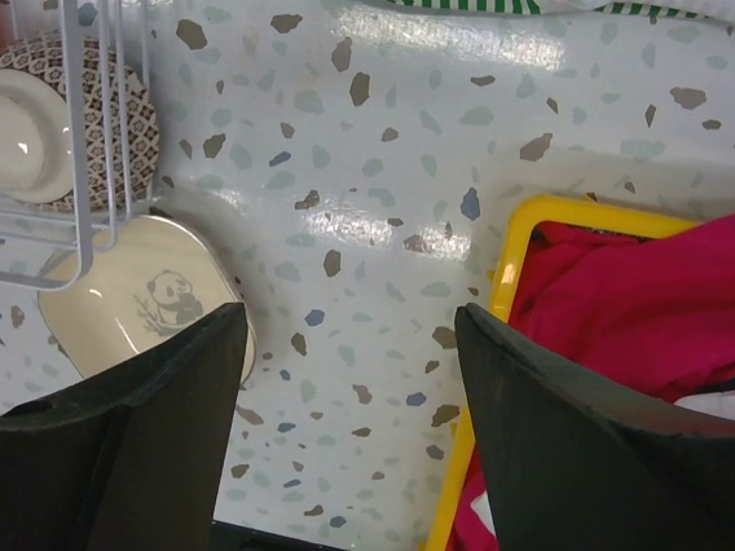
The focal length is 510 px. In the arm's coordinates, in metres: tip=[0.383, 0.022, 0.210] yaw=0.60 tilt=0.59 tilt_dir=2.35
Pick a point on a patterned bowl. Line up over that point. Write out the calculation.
Patterned bowl: at (13, 118)
Where the gripper would land: (387, 189)
Offset right in the image ≈ -0.192 m
Offset up in the image ≈ 0.049 m
Image right, in the arm's axes = (cos(yaw), sin(yaw)) = (cos(0.60), sin(0.60)) = (0.825, 0.565)
Image up, in the arm's axes = (-sin(yaw), cos(yaw)) = (-0.565, 0.825)
Move = offset right × image right + offset up × image up = -0.192 × (0.825, 0.565) + 0.049 × (-0.565, 0.825) = (-0.186, -0.068) m
Target = tip + move = (0.383, 0.022) + (-0.186, -0.068) = (0.197, -0.046) m
Distance to move = √((-0.186)² + (-0.068)²) = 0.198 m
Lined up before moving (within 0.02 m)? 0.198 ≥ 0.02, so no
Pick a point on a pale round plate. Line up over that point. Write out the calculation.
Pale round plate: at (145, 289)
Where the gripper would land: (387, 189)
Offset right in the image ≈ -0.183 m
Offset up in the image ≈ -0.081 m
Image right, in the arm's axes = (cos(yaw), sin(yaw)) = (cos(0.60), sin(0.60)) = (0.825, 0.565)
Image up, in the arm's axes = (-sin(yaw), cos(yaw)) = (-0.565, 0.825)
Move = offset right × image right + offset up × image up = -0.183 × (0.825, 0.565) + (-0.081) × (-0.565, 0.825) = (-0.105, -0.170) m
Target = tip + move = (0.383, 0.022) + (-0.105, -0.170) = (0.278, -0.148) m
Distance to move = √((-0.105)² + (-0.170)²) = 0.200 m
Lined up before moving (within 0.02 m)? 0.200 ≥ 0.02, so no
